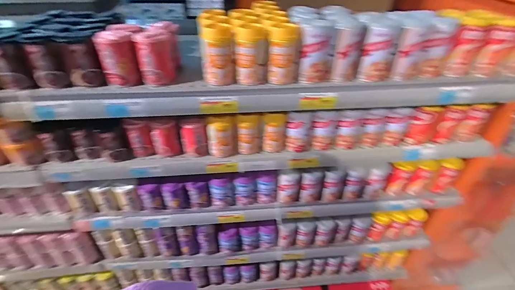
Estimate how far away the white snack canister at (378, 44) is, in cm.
59.9
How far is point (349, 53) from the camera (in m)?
0.555
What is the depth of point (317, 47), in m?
0.547
